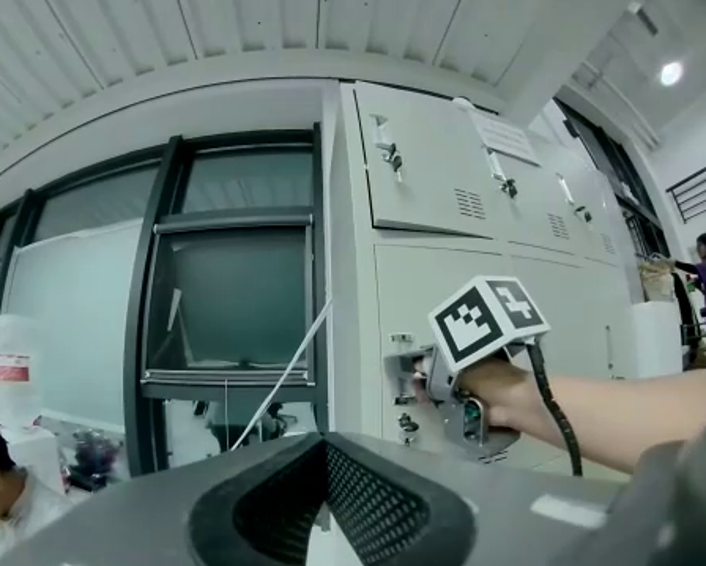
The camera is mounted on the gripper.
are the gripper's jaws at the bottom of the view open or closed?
they look closed at the tips

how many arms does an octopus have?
an octopus has eight arms.

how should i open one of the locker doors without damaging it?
work the latch first, then pull the door gently without forcing it.

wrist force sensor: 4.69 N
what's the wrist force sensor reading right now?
4.69 N

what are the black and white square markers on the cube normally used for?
tracking position with a camera

I want to know how far the locker door seen at [434, 276] is from the surface at [270, 111].
approx. 1.505 m

Distance of the surface at [238, 306] from the lens?
approx. 1.118 m

